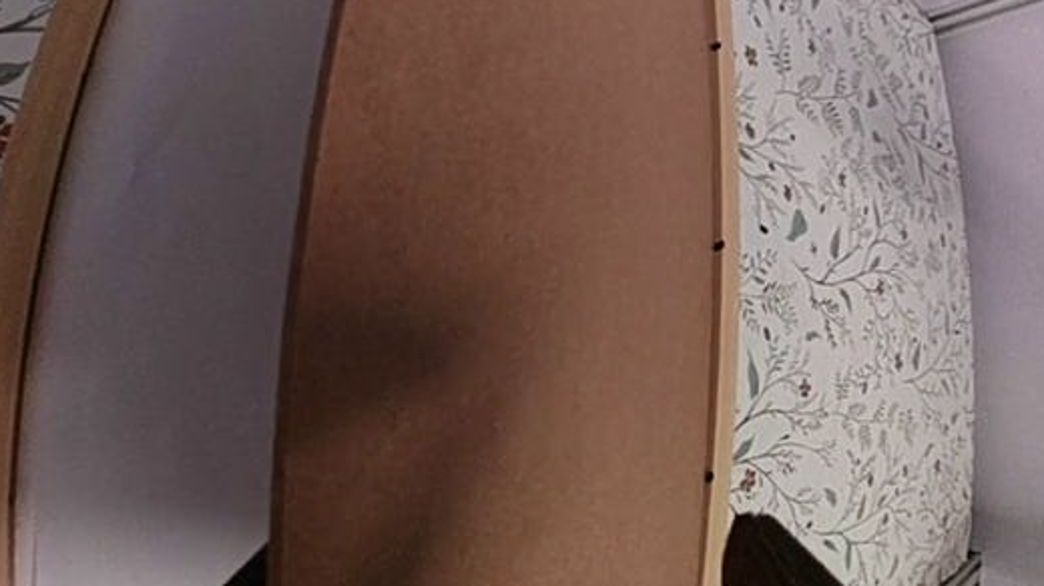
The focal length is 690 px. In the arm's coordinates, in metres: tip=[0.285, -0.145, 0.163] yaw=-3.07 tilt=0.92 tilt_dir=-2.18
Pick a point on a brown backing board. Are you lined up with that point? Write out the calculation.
Brown backing board: at (490, 490)
Where the gripper would land, going straight down: (471, 530)
Gap right in the image ≈ 0.006 m
Gap up in the image ≈ 0.006 m
Image right, in the arm's axes = (cos(yaw), sin(yaw)) = (cos(-3.07), sin(-3.07)) = (-0.997, -0.072)
Image up, in the arm's axes = (-sin(yaw), cos(yaw)) = (0.072, -0.997)
Move = gap right × image right + gap up × image up = 0.006 × (-0.997, -0.072) + 0.006 × (0.072, -0.997) = (-0.006, -0.006) m
Target = tip + move = (0.285, -0.145) + (-0.006, -0.006) = (0.279, -0.151) m
Distance to move = √((-0.006)² + (-0.006)²) = 0.008 m
Lined up (within 0.02 m)? 0.008 < 0.02, so yes
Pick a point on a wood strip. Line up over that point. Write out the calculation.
Wood strip: at (67, 49)
Where the gripper would land, going straight down: (471, 530)
Gap right in the image ≈ -0.076 m
Gap up in the image ≈ 0.122 m
Image right, in the arm's axes = (cos(yaw), sin(yaw)) = (cos(-3.07), sin(-3.07)) = (-0.997, -0.072)
Image up, in the arm's axes = (-sin(yaw), cos(yaw)) = (0.072, -0.997)
Move = gap right × image right + gap up × image up = -0.076 × (-0.997, -0.072) + 0.122 × (0.072, -0.997) = (0.085, -0.116) m
Target = tip + move = (0.285, -0.145) + (0.085, -0.116) = (0.370, -0.261) m
Distance to move = √(0.085² + (-0.116)²) = 0.144 m
Lined up to begin with (within 0.02 m)? 0.144 ≥ 0.02, so no
